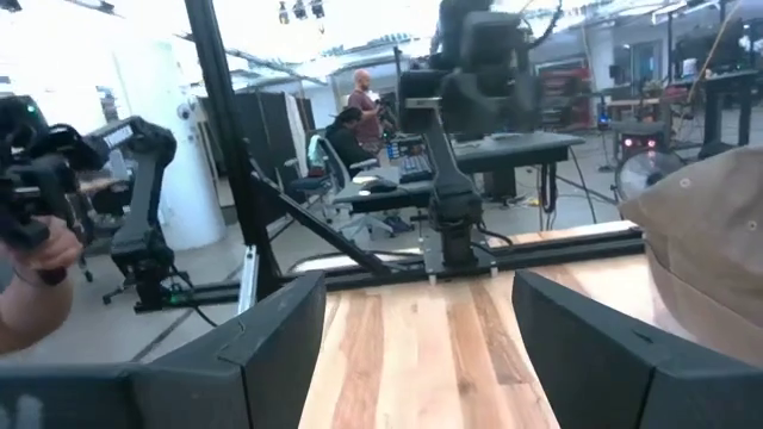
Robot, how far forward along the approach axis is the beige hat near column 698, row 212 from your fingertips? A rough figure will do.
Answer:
24 centimetres
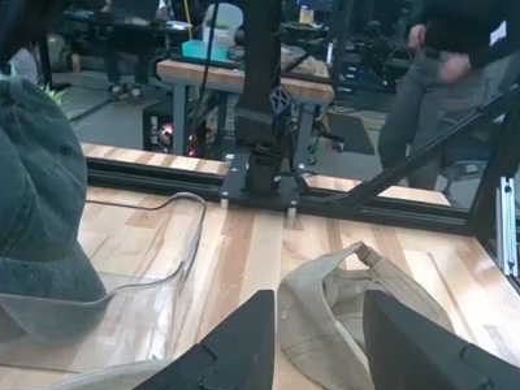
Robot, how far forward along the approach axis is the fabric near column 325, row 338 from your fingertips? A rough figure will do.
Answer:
22 centimetres
